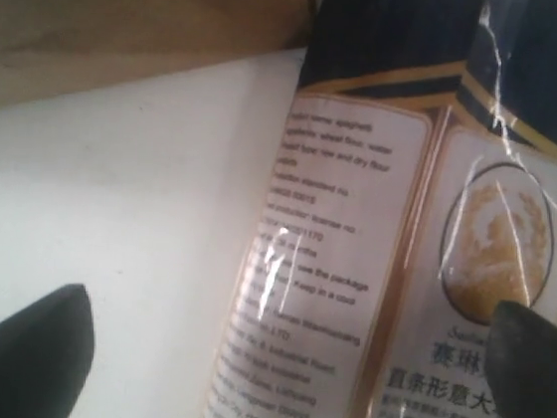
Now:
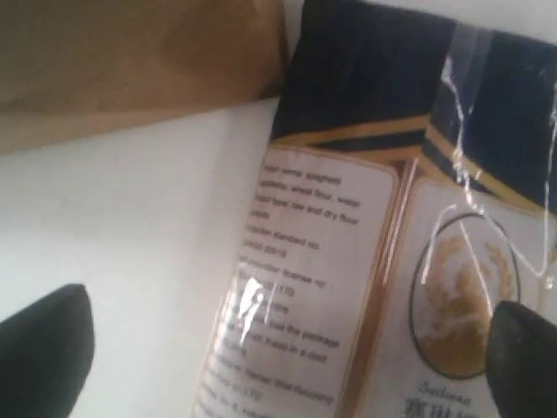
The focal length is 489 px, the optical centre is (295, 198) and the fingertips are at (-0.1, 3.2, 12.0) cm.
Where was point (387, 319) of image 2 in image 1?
[417, 266]
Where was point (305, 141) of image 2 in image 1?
[335, 88]
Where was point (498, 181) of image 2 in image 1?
[535, 130]
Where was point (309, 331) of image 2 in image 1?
[338, 274]
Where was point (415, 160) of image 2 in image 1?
[449, 107]
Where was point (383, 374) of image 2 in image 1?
[412, 319]
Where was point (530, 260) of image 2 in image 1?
out of view
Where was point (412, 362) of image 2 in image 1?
[441, 308]
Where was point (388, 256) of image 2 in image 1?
[419, 203]
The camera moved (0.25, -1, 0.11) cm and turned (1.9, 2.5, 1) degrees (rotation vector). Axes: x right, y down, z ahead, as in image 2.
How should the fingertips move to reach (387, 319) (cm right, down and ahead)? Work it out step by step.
Same point in image 1: (417, 266)
Lens distortion: small
Corrected for the turn = (417, 266) rotated by (-1.9, -2.5, -1) degrees = (396, 280)
Shift in y = 280 - 319 = -39 px
Pixels from centre = 280 - 198 = 82 px
Depth = (focal length × move down - pixels from centre × move ahead) / shift = (489 × (-1) - 82 × 0.11) / (-39) = (-489 - 9.02) / (-39) = -498.02 / (-39) = 12.8 cm
Right of the camera = (x - centre x) × depth / focal length = (387 - 295) × 12.8 / 489 = 2.4 cm
Down from the camera = (y - centre y) × depth / focal length = (319 - 198) × 12.8 / 489 = 3.2 cm
From the fingertips = (right, down, depth) - fingertips = (2.4, 3.2, 12.8) - (-0.1, 3.2, 12.0) = (2.5, 0.0, 0.8) cm
Would the fingertips close on that exact spot? maybe
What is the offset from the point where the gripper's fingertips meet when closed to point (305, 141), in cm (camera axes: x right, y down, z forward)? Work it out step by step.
Same point in image 1: (335, 88)
Lens distortion: small
Corrected for the turn = (335, 88) rotated by (-1.9, -2.5, -1) degrees = (312, 105)
Shift in y = 105 - 141 = -36 px
Pixels from centre = 105 - 198 = -93 px
Depth = (focal length × move down - pixels from centre × move ahead) / shift = (489 × (-1) - (-93) × 0.11) / (-36) = (-489 - (-10.23)) / (-36) = -478.77 / (-36) = 13.3 cm
Right of the camera = (x - centre x) × depth / focal length = (305 - 295) × 13.3 / 489 = 0.3 cm
Down from the camera = (y - centre y) × depth / focal length = (141 - 198) × 13.3 / 489 = -1.6 cm
From the fingertips = (right, down, depth) - fingertips = (0.3, -1.6, 13.3) - (-0.1, 3.2, 12.0) = (0.4, -4.8, 1.3) cm
Would the fingertips close on that exact spot? no
